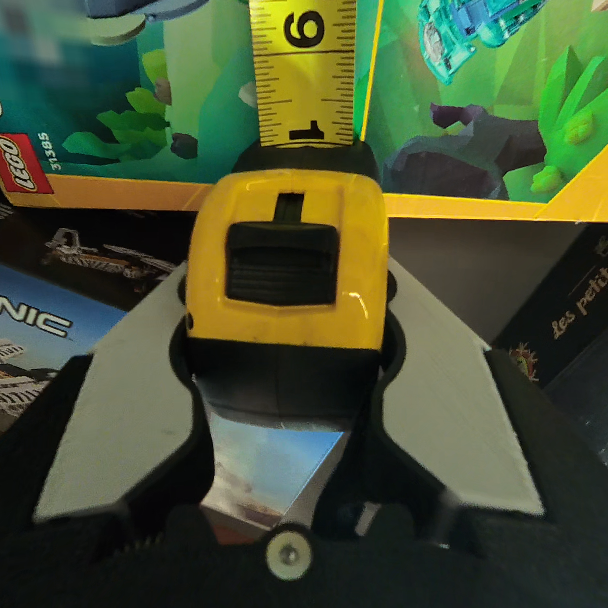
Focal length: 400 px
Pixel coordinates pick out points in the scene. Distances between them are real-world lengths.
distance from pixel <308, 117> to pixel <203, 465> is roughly 10 cm
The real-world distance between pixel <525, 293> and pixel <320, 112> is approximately 16 cm.
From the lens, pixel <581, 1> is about 11 cm away.
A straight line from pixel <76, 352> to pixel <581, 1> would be 22 cm long.
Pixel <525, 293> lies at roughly 22 cm from the camera.
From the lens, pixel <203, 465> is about 7 cm away.
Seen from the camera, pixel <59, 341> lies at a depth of 18 cm.
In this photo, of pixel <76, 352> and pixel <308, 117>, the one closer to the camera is pixel <308, 117>.
